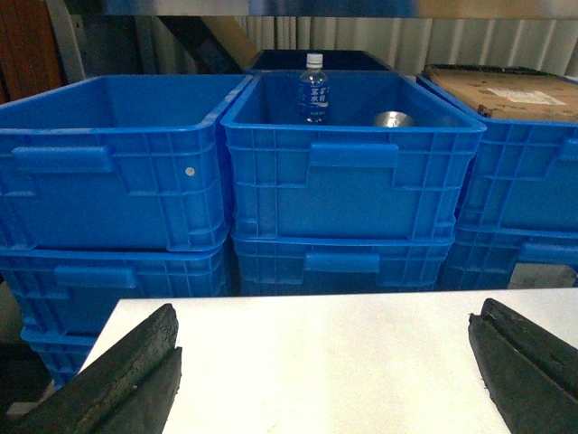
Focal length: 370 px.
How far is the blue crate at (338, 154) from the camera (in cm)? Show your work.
Physical size ≈ 29.2 cm
Opposite edges: (231, 154), (472, 156)
Size in pixels = √((472 - 231)² + (156 - 154)²) = 241 px
Depth = focal length × physical size / size in pixels = 370 × 29.2 / 241 = 44.8 cm
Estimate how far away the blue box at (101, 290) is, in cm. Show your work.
Physical size ≈ 30.0 cm
Opposite edges: (14, 293), (230, 287)
Size in pixels = √((230 - 14)² + (293 - 287)²) = 216 px
Depth = focal length × physical size / size in pixels = 370 × 30.0 / 216 = 51.4 cm
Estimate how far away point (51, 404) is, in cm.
6.5
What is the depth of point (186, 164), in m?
0.406
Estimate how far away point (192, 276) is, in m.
0.478
